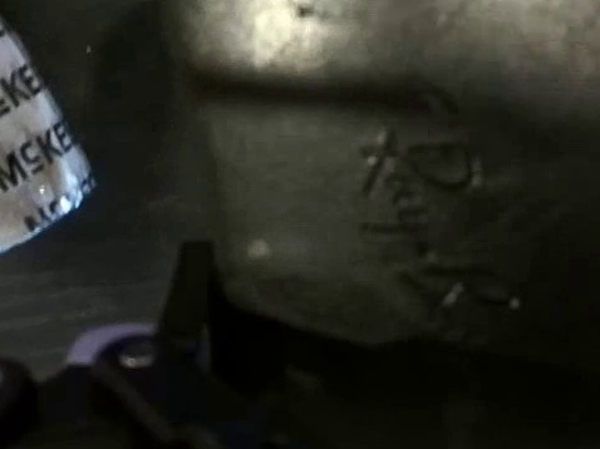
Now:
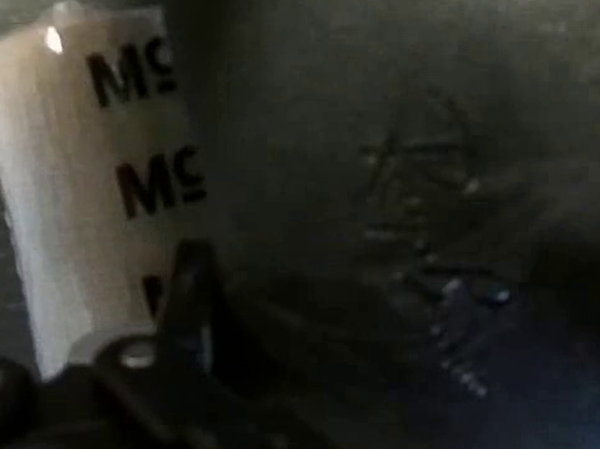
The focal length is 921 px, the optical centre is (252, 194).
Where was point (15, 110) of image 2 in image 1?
out of view
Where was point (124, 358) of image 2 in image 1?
on the gripper
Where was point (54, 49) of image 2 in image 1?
out of view
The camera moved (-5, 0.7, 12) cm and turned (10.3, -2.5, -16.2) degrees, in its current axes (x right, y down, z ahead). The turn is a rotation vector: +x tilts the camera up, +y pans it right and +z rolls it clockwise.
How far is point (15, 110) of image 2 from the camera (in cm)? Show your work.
In image 1: out of view, so can't triangulate
Depth by eye ~ 17.3 cm
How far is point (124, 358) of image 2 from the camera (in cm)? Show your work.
In image 1: it moves with the camera, so can't triangulate
Depth by eye ~ 11.8 cm
